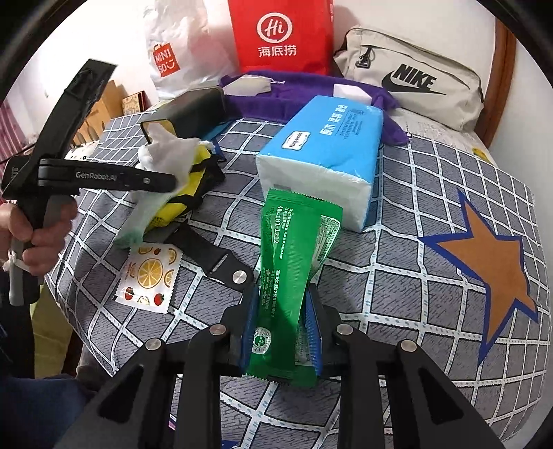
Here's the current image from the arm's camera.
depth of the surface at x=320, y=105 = 0.20 meters.
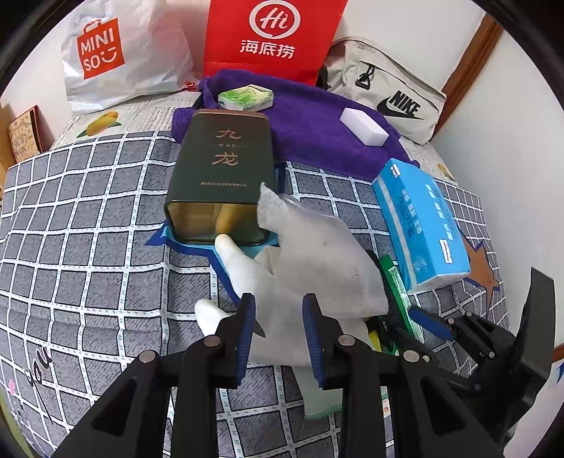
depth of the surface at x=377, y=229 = 0.24 meters.
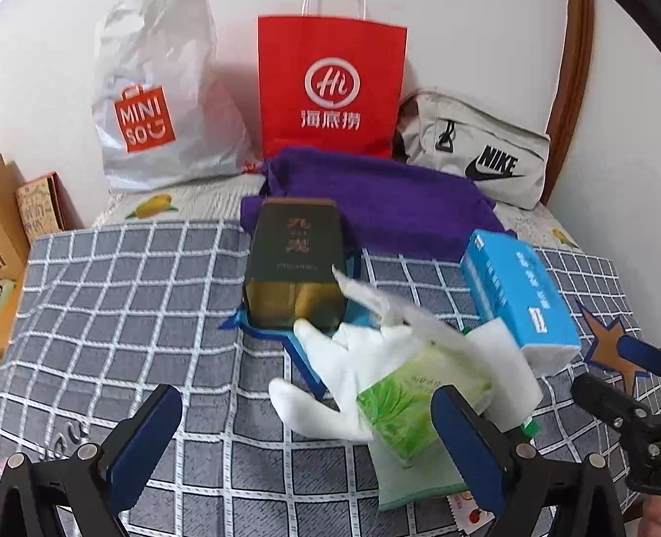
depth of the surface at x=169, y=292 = 0.27 meters.
